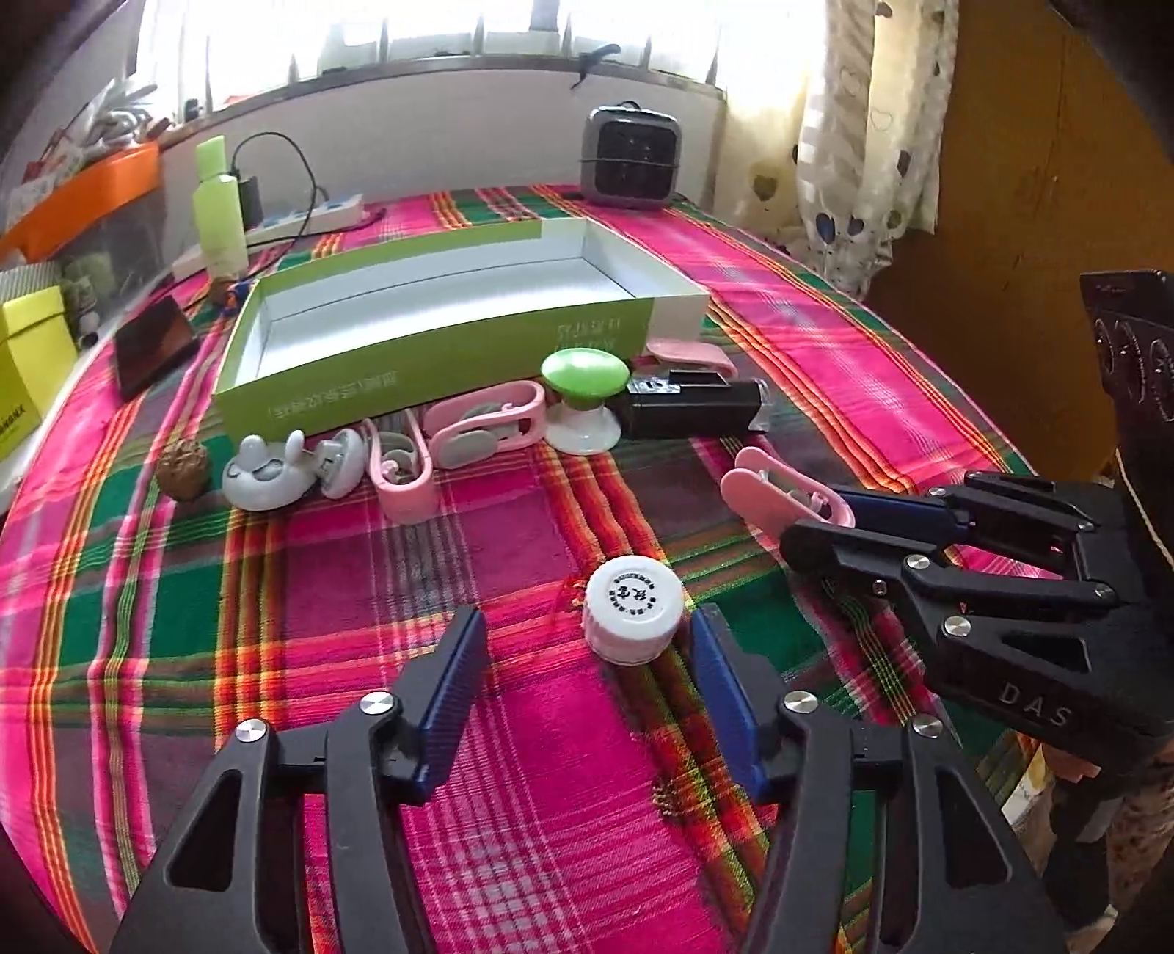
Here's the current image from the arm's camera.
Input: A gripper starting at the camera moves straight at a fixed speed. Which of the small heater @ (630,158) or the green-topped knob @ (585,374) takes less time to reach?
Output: the green-topped knob
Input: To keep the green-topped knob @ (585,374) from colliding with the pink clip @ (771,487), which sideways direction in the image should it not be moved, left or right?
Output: right
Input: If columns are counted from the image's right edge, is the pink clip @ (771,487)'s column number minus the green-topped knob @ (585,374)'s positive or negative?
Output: negative
